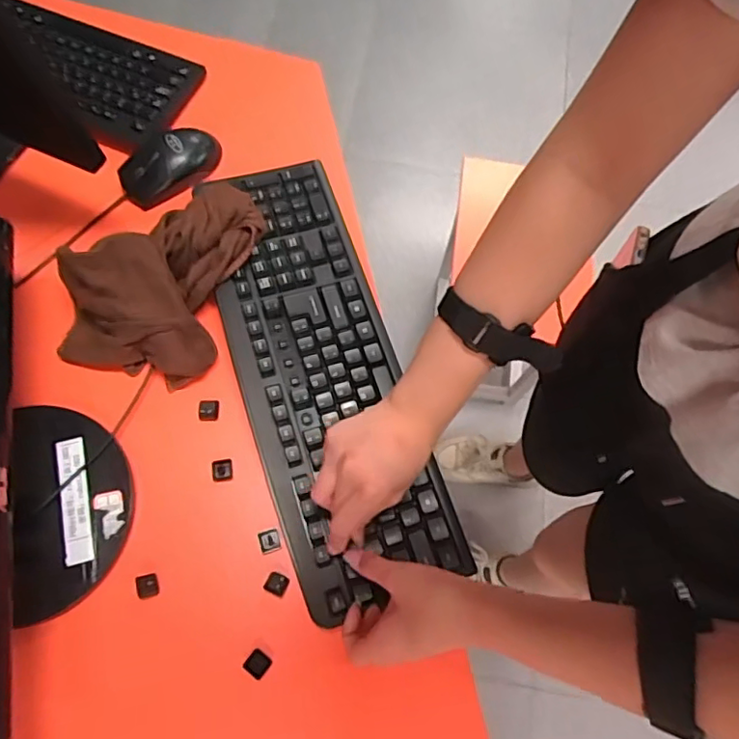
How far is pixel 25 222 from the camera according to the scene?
0.598 m

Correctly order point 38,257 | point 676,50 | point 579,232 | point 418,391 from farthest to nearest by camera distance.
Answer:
point 38,257 > point 418,391 > point 579,232 > point 676,50

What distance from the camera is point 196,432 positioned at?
1.685ft

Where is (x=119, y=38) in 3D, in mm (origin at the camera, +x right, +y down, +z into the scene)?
(-302, -400, 684)

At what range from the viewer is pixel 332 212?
0.583m

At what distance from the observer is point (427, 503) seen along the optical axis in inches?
18.87

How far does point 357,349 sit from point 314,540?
0.573 feet

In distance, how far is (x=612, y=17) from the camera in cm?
211.9

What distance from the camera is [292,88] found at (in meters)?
0.660

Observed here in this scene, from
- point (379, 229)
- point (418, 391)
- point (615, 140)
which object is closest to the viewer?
point (615, 140)

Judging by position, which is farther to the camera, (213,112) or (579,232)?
(213,112)

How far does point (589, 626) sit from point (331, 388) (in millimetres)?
277

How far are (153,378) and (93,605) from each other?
200 millimetres

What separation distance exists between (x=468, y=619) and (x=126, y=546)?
29.4cm

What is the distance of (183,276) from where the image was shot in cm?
54.2

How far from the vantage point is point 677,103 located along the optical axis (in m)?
0.269

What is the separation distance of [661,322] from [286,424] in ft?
0.988

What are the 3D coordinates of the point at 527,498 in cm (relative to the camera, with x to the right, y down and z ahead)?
(37.1, 30.3, 133.2)

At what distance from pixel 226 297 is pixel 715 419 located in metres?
0.417

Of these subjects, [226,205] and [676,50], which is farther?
[226,205]

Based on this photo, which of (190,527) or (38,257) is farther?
(38,257)

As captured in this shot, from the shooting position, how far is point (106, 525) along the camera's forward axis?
47.9cm

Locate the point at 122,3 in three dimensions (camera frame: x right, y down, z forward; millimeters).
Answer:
(-963, -1425, 2204)
